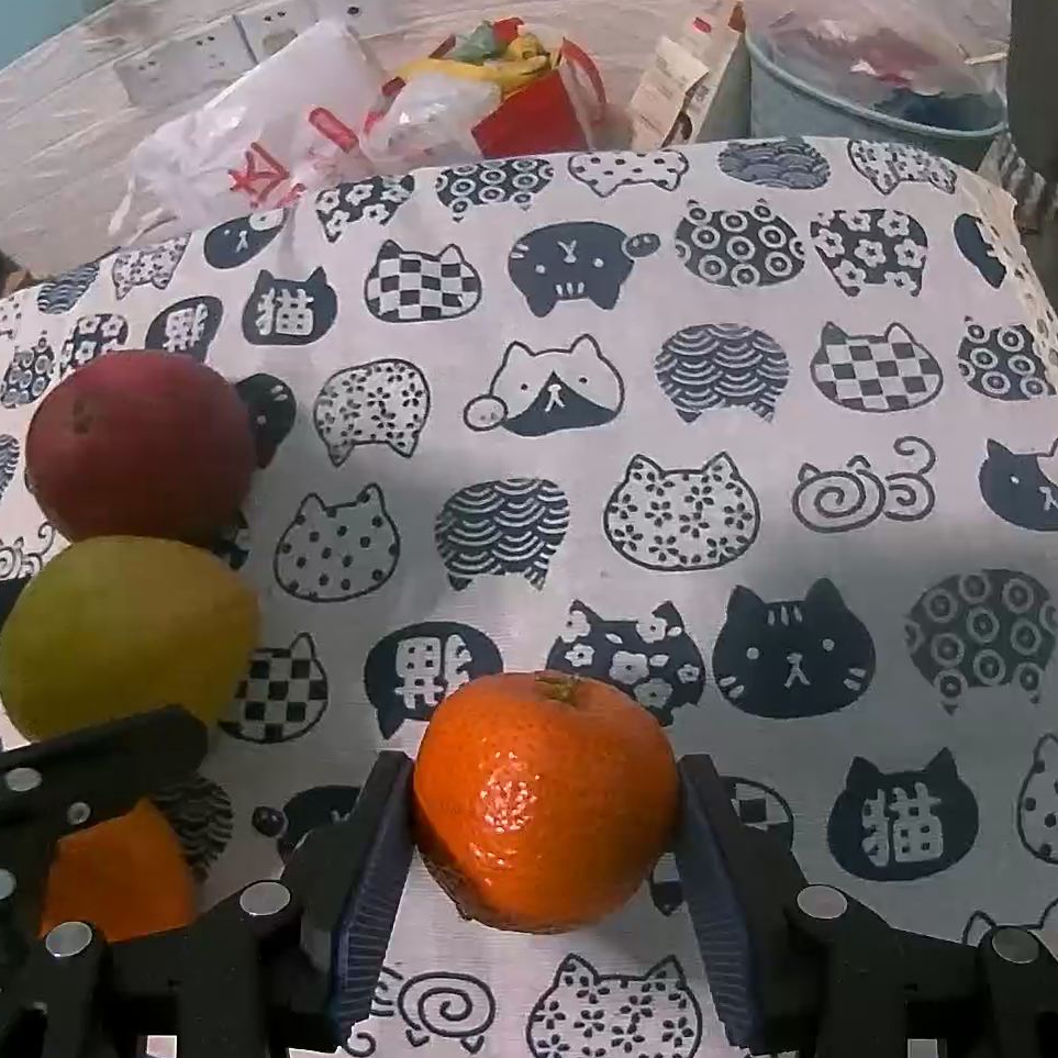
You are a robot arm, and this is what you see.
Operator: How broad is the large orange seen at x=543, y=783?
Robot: 4.2 cm
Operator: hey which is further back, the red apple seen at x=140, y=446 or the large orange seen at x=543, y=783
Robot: the red apple
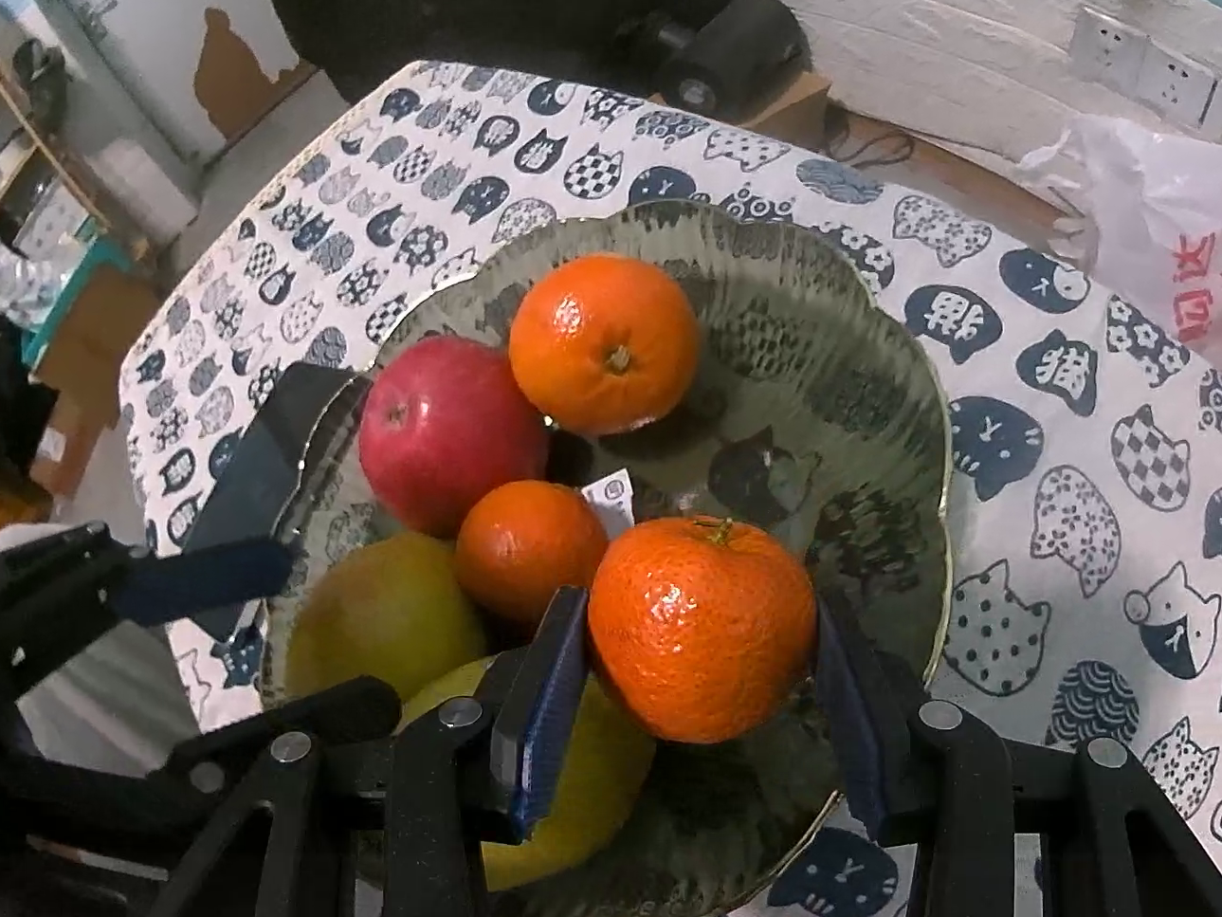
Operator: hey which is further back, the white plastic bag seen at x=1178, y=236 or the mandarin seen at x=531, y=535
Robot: the white plastic bag
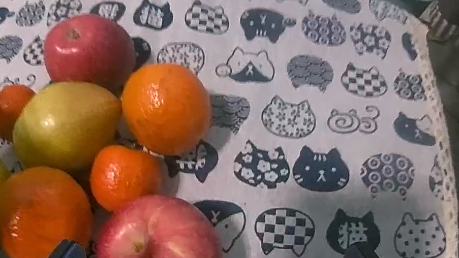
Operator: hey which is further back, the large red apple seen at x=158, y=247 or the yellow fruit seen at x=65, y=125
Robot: the yellow fruit
